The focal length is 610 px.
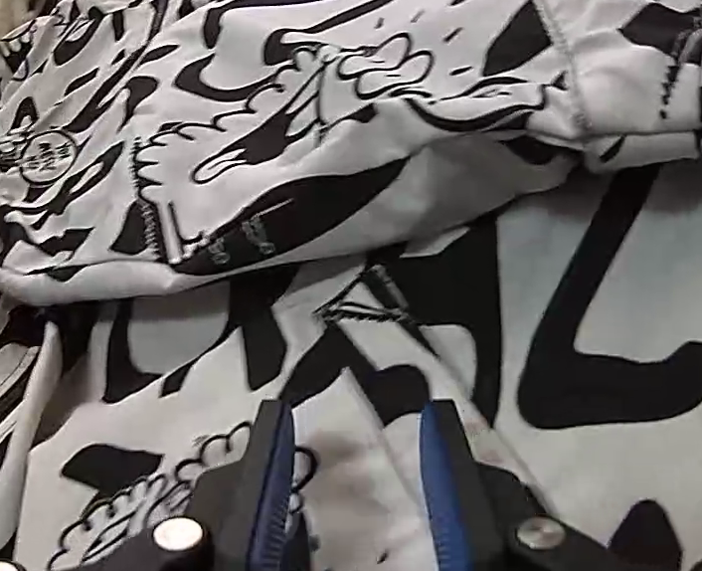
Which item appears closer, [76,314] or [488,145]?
[488,145]

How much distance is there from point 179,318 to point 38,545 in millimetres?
94

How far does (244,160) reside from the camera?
221mm

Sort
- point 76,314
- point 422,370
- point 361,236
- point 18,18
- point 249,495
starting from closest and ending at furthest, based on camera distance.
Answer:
point 249,495, point 422,370, point 361,236, point 76,314, point 18,18

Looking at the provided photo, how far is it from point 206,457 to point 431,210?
8.5 centimetres

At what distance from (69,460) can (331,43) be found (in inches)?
7.18

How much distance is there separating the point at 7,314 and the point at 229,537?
23.0 cm

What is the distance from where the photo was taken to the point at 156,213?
21.3cm

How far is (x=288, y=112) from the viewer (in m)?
0.23

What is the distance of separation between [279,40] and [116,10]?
0.24m

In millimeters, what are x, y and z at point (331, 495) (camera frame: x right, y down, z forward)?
(-4, 45, 125)

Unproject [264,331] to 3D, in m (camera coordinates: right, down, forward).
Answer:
(-0.024, 0.013, 0.172)

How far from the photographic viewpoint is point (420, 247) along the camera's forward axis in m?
0.17

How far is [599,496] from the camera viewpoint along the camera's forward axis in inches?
3.87

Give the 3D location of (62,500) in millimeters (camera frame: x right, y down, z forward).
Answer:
(-80, 61, 149)

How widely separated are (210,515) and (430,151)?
0.324 feet

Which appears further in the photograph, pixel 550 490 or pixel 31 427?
pixel 31 427

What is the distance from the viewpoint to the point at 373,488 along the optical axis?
0.12 meters

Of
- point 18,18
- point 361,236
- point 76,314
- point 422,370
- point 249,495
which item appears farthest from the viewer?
point 18,18

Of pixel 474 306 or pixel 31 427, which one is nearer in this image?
pixel 474 306

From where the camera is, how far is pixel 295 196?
16.3 cm

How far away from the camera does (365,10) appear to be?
24.0 cm

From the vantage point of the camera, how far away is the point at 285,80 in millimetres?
238
